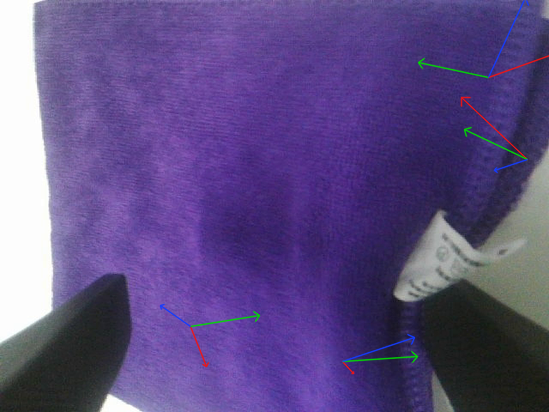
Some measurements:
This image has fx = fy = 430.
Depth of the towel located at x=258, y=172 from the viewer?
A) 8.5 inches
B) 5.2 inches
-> B)
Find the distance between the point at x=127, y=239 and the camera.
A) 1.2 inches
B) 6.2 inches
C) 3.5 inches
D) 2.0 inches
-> B)
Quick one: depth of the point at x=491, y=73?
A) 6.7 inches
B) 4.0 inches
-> B)
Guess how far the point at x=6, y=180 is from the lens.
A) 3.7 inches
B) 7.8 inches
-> B)
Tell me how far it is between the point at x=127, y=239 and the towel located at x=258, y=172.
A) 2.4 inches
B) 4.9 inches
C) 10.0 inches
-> A)
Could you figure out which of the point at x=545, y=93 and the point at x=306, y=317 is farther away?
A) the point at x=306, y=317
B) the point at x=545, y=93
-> A)
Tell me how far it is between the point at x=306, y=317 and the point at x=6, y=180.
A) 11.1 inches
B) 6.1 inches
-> B)
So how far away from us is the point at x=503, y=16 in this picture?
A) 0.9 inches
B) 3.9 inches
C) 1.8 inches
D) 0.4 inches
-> B)
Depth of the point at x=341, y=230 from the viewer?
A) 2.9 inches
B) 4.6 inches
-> B)
